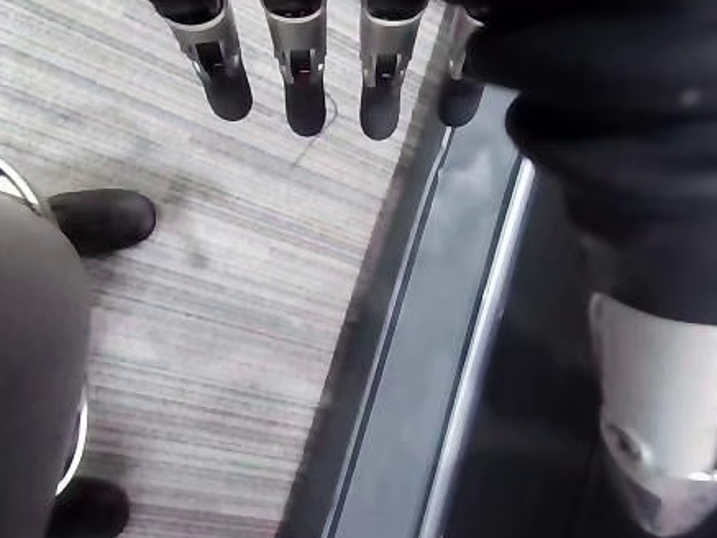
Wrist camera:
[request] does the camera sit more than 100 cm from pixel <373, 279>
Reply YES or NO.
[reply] NO
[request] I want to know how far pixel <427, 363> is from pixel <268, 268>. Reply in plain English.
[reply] 20.8 cm
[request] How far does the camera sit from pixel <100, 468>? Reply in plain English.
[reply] Close to 53.6 cm.
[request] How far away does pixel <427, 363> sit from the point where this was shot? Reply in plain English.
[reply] 53.9 cm.
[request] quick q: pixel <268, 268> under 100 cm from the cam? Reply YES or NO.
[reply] YES
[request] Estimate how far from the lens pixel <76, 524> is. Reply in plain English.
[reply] Looks like 52.9 cm.
